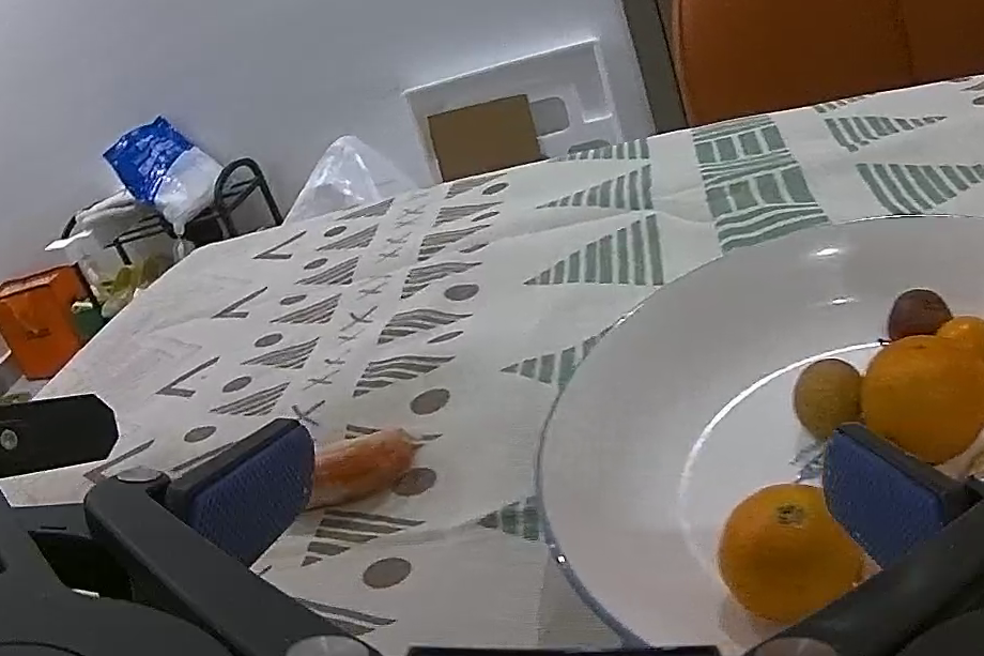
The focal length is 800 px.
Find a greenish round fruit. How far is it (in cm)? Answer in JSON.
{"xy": [828, 394], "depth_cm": 24.0}
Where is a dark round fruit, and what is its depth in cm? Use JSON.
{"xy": [919, 314], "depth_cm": 25.9}
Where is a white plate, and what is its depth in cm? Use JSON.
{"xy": [628, 386], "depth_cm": 27.1}
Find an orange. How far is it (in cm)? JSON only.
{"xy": [788, 552], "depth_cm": 18.2}
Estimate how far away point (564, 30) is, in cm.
170.3
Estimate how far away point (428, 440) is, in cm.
31.6
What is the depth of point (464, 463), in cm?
29.6
